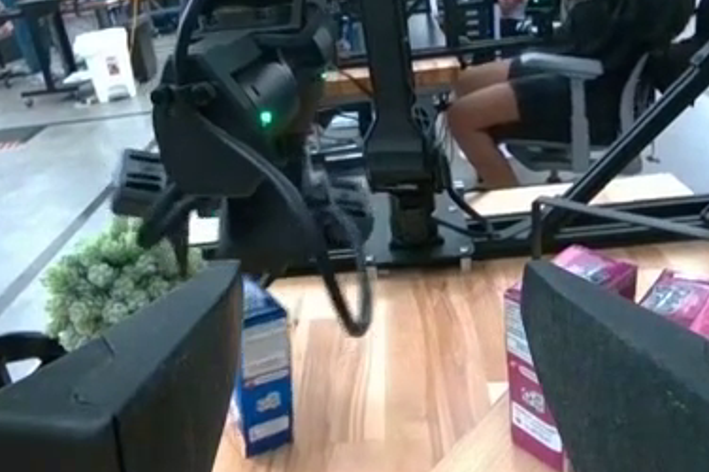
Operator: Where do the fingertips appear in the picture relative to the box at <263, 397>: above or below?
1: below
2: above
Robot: 2: above
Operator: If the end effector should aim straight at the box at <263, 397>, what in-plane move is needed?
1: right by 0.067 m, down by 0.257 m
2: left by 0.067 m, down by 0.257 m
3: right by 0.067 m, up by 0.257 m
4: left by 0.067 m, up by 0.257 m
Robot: 2: left by 0.067 m, down by 0.257 m
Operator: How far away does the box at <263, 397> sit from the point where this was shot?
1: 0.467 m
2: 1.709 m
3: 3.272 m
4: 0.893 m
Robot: 1: 0.467 m
